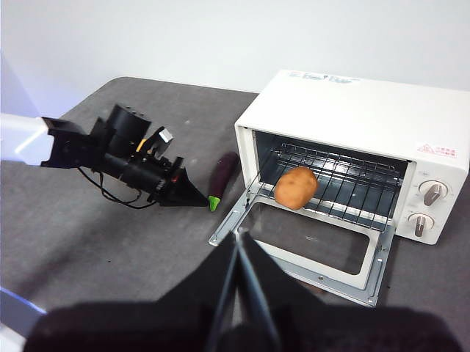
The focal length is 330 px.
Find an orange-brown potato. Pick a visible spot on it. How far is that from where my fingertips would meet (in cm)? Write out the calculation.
Where the fingertips would meet: at (243, 254), depth ≈ 12.3 cm
Orange-brown potato: at (296, 187), depth ≈ 54.7 cm
Ahead = object depth − fingertip depth = 54.7 − 12.3 = 42.4 cm
Right of the fingertips ≈ 9.1 cm
Down from the fingertips ≈ -0.9 cm
Total distance = √(ahead² + right² + down²) = √(42.4² + 9.1² + (-0.9)²) = 43.4 cm
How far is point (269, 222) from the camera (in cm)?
67.2
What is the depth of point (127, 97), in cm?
108.8
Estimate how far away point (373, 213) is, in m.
0.61
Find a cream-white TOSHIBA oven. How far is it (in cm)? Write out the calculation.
Location: (384, 146)
Opposite edges: (240, 159), (452, 206)
Span in the image = √((452 − 240)² + (206 − 159)²) = 217 px
Actual span ≈ 35.5 cm
Distance = focal length × actual span / span in the image = 330 × 35.5 / 217 = 54.0 cm
